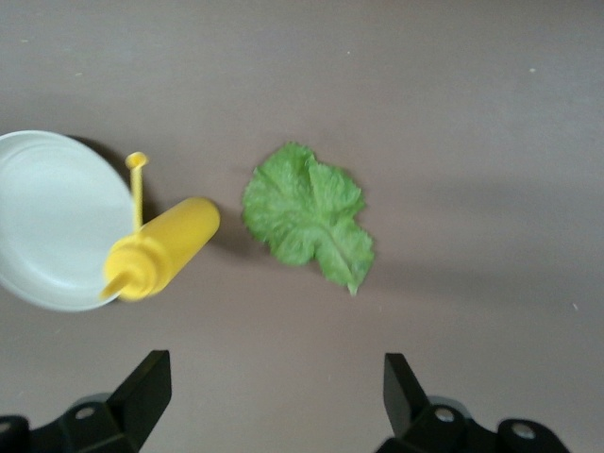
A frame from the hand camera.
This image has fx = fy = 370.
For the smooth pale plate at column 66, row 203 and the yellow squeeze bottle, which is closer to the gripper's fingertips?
yellow squeeze bottle

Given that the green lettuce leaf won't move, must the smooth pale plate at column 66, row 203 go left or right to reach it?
right

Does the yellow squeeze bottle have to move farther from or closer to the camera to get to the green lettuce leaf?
farther

